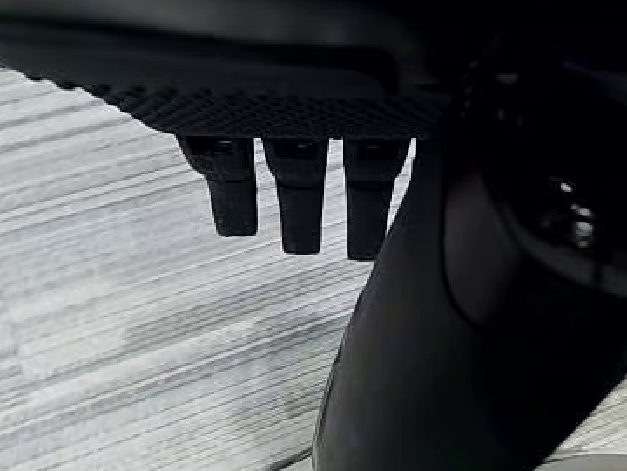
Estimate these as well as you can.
Looking through the camera, pixel (21, 77) is about 56.8 centimetres away.
From the lens, pixel (337, 337) is about 53.4 centimetres away.
Looking through the camera, pixel (330, 250) is about 55.4 centimetres away.
